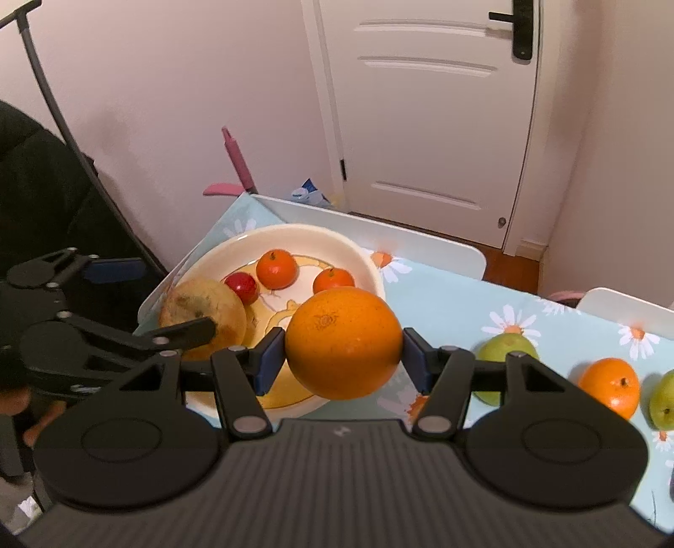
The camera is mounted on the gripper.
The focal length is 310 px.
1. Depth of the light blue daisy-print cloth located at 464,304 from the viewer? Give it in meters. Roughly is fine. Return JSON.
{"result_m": 0.26}
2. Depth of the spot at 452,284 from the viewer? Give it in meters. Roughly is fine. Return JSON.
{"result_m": 0.28}
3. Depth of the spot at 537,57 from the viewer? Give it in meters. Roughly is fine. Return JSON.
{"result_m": 0.67}
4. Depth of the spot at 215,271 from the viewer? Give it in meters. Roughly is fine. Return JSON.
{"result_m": 0.31}
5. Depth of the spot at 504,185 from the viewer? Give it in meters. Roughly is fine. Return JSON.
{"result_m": 1.05}
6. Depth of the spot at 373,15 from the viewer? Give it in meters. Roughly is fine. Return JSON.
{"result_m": 0.82}
